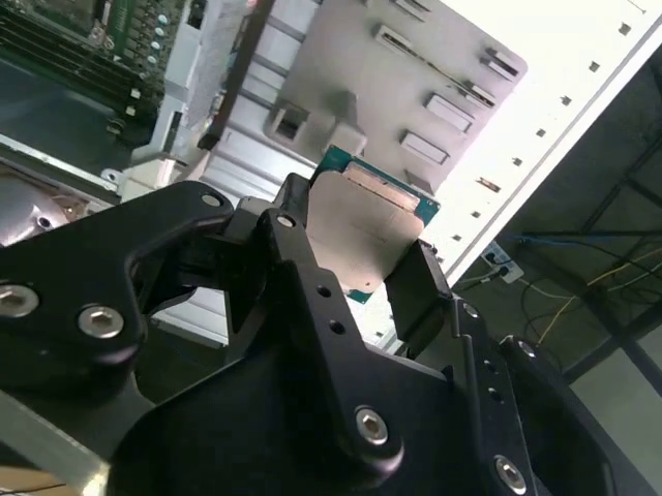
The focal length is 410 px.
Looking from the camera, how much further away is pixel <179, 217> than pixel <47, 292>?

3.2cm.

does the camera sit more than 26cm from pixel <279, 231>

No.

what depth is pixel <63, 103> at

41.5cm.

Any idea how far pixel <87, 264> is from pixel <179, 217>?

2.6cm.

